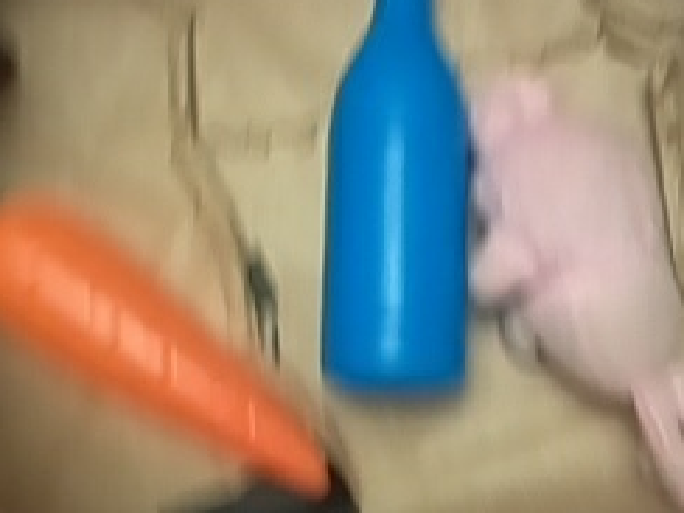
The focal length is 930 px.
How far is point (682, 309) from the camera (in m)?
0.23
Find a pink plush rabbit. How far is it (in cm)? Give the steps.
Position in the image: (573, 253)
Edges: (516, 349), (672, 266)
Size in pixels = √((672 - 516)² + (349 - 266)²) = 177 px
Actual size ≈ 3.9 cm
Depth = focal length × actual size / size in pixels = 930 × 3.9 / 177 = 20.5 cm
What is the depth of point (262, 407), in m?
0.21
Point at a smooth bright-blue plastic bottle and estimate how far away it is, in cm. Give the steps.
Position in the image: (396, 152)
Edges: (328, 154), (468, 156)
Size in pixels = √((468 - 328)² + (156 - 154)²) = 140 px
Actual size ≈ 3.1 cm
Depth = focal length × actual size / size in pixels = 930 × 3.1 / 140 = 20.6 cm
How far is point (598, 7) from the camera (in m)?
0.23
